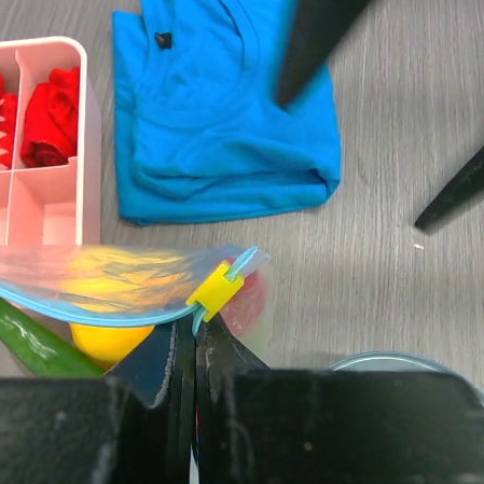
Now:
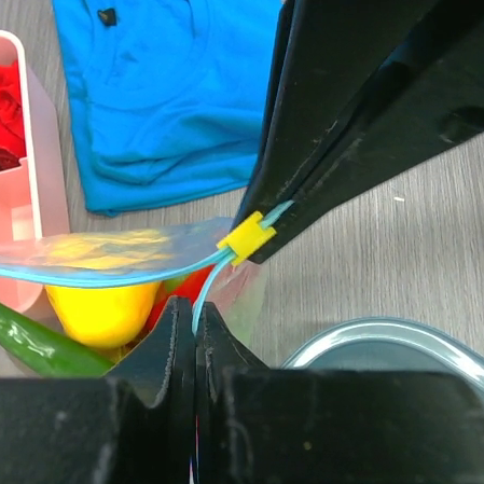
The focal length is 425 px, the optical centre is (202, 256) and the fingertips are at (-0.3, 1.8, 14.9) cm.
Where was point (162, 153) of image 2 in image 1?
[201, 172]
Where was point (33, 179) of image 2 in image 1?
[81, 179]
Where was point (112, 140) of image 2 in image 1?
[155, 153]
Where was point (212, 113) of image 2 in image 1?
[254, 142]
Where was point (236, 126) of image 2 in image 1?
[275, 157]
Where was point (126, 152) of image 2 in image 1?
[168, 166]
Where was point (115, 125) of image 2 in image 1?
[159, 140]
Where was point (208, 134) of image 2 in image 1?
[247, 160]
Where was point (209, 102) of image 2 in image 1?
[251, 132]
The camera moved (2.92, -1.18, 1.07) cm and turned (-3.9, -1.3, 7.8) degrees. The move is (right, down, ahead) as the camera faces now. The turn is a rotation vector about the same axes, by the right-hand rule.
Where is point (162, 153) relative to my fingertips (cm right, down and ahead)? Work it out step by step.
Same point in image 1: (201, 172)
Lens distortion: small
With the camera's turn undone = (201, 172) rotated by (3.9, 1.3, -7.8) degrees = (197, 142)
Parallax in x = 197 - 162 = 35 px
Pixels from centre = 197 - 202 = -5 px
Depth = (focal length * move right - pixels from centre * move ahead) / parallax = (425 * 2.92 - (-5) * 1.07) / 35 = (1241 - (-5.35)) / 35 = 1246.35 / 35 = 35.6 cm
Right of the camera = (x - centre x) * depth / focal length = (162 - 202) * 35.6 / 425 = -3.4 cm
Down from the camera = (y - centre y) * depth / focal length = (153 - 256) * 35.6 / 425 = -8.6 cm
From the fingertips = (right, down, depth) - fingertips = (-3.4, -8.6, 35.6) - (-0.3, 1.8, 14.9) = (-3.1, -10.4, 20.7) cm
Between the fingers? no
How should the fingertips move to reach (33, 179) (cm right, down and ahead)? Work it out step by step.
Same point in image 1: (81, 179)
Lens distortion: small
With the camera's turn undone = (81, 179) rotated by (3.9, 1.3, -7.8) degrees = (78, 166)
Parallax in x = 78 - 33 = 45 px
Pixels from centre = 78 - 202 = -124 px
Depth = (focal length * move right - pixels from centre * move ahead) / parallax = (425 * 2.92 - (-124) * 1.07) / 45 = (1241 - (-132.68)) / 45 = 1373.68 / 45 = 30.5 cm
Right of the camera = (x - centre x) * depth / focal length = (33 - 202) * 30.5 / 425 = -12.1 cm
Down from the camera = (y - centre y) * depth / focal length = (179 - 256) * 30.5 / 425 = -5.5 cm
From the fingertips = (right, down, depth) - fingertips = (-12.1, -5.5, 30.5) - (-0.3, 1.8, 14.9) = (-11.8, -7.3, 15.6) cm
Between the fingers? no
